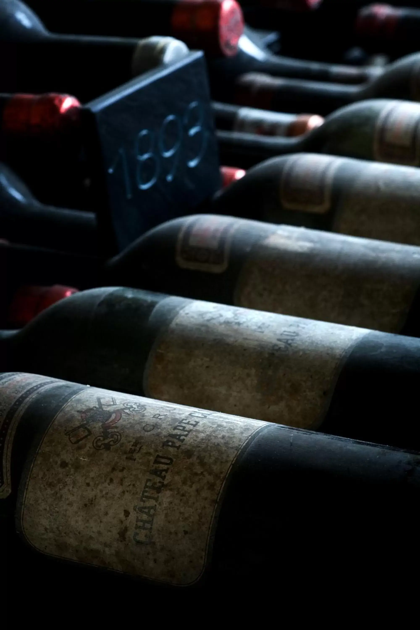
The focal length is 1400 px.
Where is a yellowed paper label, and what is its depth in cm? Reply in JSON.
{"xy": [131, 484], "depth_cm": 57.6}
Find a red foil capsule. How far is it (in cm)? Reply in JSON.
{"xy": [34, 302], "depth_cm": 79.1}
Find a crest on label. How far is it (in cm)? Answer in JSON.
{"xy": [101, 423], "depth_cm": 59.6}
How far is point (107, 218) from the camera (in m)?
0.807
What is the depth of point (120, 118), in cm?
80.3
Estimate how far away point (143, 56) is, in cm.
89.2
